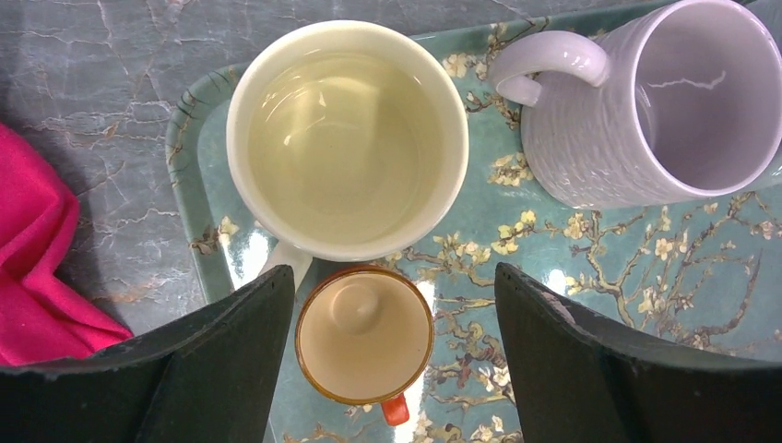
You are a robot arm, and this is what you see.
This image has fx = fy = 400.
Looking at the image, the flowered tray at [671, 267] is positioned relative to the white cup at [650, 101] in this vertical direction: down.
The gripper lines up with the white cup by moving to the right.
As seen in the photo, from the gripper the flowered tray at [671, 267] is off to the right.
